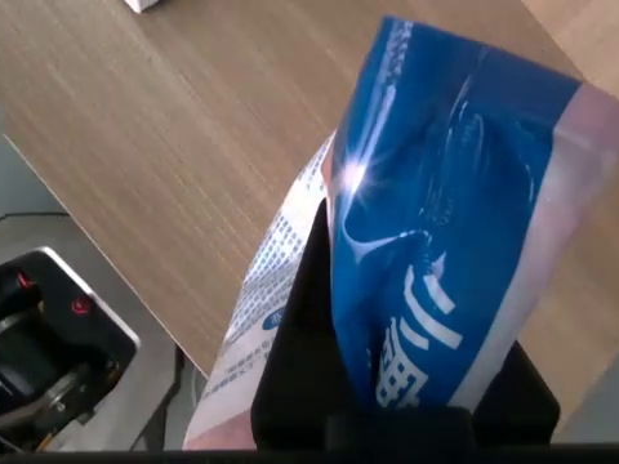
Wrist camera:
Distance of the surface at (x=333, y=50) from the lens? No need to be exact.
40 cm
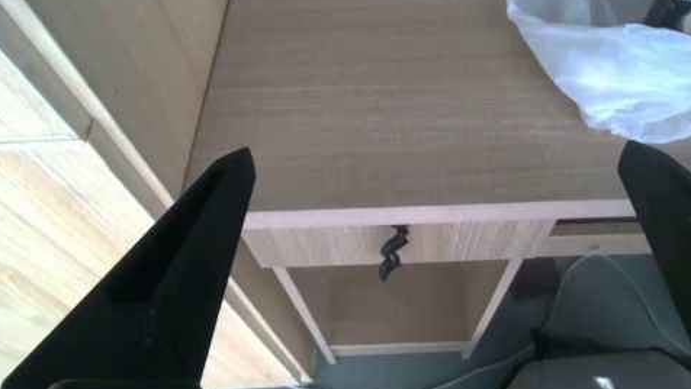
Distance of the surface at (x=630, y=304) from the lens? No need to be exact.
100 cm
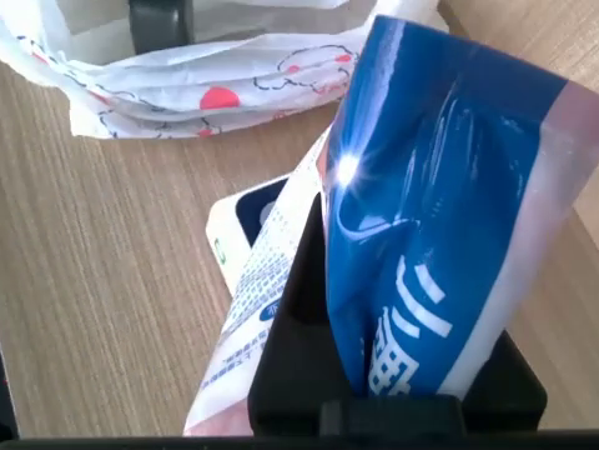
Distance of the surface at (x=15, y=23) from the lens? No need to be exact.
28 cm
